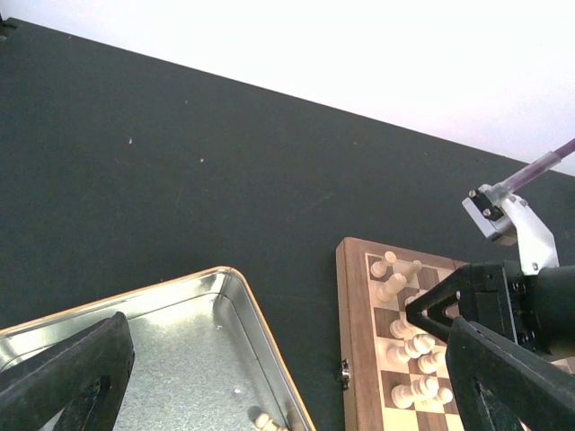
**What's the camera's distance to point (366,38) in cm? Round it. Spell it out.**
Fifty-four centimetres.

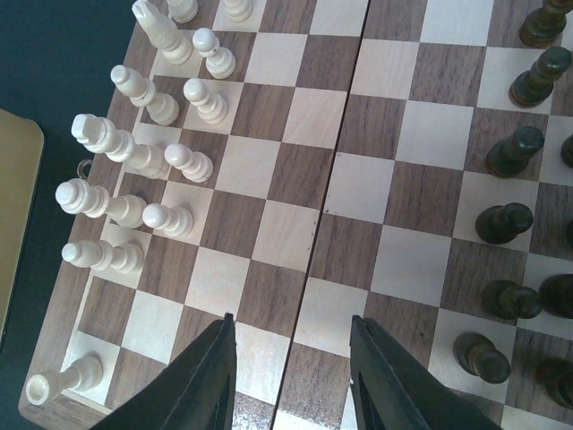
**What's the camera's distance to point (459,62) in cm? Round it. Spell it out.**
Sixteen centimetres.

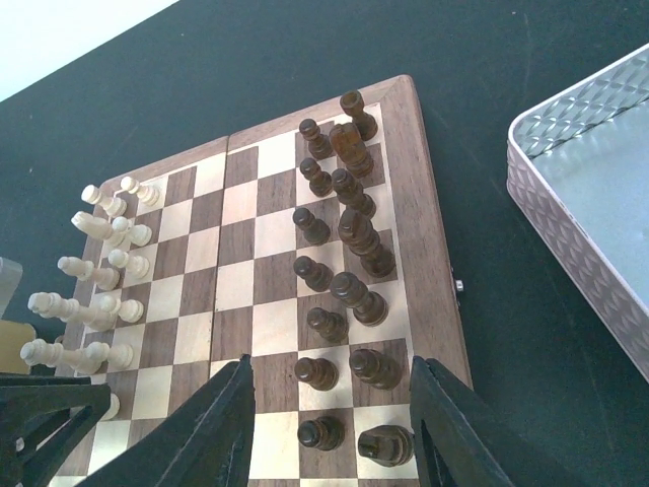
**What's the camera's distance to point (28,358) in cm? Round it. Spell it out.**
Twenty-four centimetres.

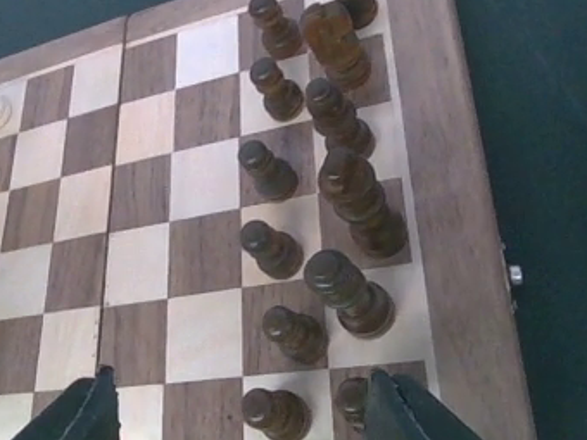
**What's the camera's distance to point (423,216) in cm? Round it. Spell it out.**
Twenty-two centimetres.

